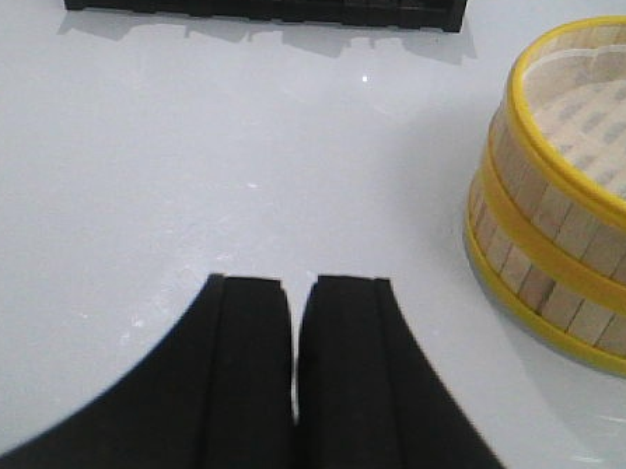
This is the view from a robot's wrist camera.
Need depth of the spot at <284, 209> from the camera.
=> Approx. 51.9 cm
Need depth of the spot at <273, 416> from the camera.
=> Approx. 8.5 cm
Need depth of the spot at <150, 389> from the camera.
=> Approx. 8.4 cm
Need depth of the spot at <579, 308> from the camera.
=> Approx. 42.5 cm
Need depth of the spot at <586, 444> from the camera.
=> Approx. 41.7 cm
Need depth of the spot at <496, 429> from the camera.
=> Approx. 42.0 cm
